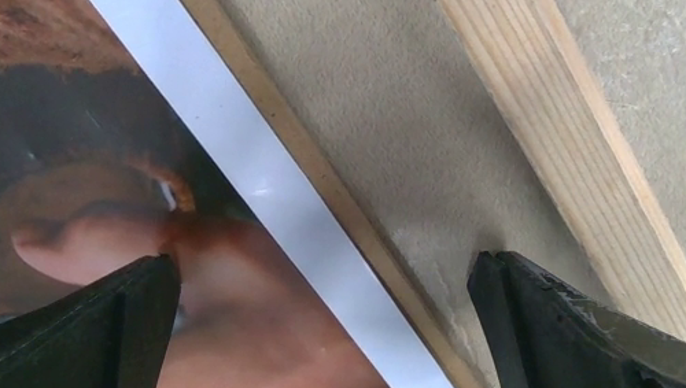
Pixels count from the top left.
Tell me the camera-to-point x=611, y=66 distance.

Close to 12.5 centimeters.

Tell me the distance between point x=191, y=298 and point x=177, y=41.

Estimated: 6.8 centimeters.

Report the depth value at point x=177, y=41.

Somewhere near 12.5 centimeters.

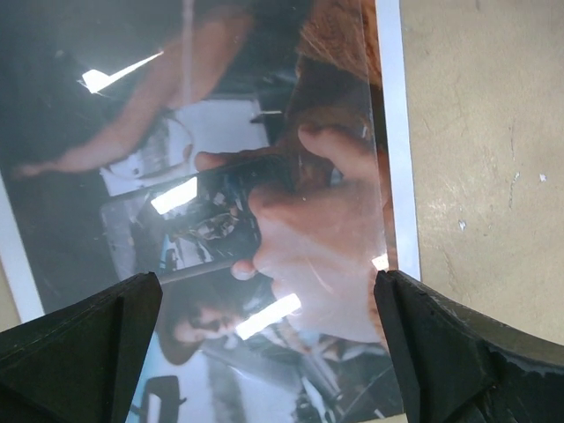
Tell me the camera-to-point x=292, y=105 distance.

Close to 25.9 centimeters.

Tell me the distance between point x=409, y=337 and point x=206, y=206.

Estimated: 18.4 centimeters.

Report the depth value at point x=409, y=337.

Somewhere near 11.8 centimeters.

